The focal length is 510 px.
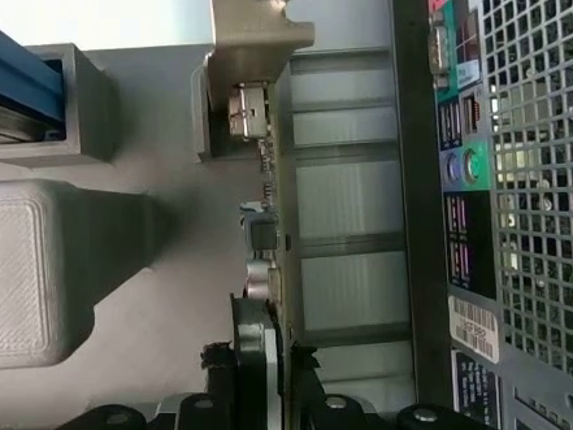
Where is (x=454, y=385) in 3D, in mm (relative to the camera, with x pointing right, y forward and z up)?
(68, 215, -70)

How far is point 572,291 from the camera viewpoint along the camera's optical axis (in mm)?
138

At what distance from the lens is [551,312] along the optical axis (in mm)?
147

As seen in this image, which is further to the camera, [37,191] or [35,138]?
[35,138]

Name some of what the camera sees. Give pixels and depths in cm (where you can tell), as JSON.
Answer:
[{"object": "silver end bracket", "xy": [250, 38], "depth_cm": 11.6}, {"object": "gpu", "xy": [270, 263]}]

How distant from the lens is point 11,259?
0.071 metres

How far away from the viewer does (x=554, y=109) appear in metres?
0.139

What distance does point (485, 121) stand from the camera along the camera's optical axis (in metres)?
0.174

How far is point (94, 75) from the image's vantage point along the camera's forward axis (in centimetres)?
18.5

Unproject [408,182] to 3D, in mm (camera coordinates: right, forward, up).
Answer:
(48, 210, 13)

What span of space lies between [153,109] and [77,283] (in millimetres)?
143

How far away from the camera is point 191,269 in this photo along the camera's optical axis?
0.213 meters

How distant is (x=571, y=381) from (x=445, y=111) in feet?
0.345

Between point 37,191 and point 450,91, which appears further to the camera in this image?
point 450,91

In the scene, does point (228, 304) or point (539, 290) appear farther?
point (228, 304)

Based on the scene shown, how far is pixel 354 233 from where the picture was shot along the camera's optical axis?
226 millimetres

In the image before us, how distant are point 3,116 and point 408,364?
188 mm

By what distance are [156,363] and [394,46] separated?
0.535 feet
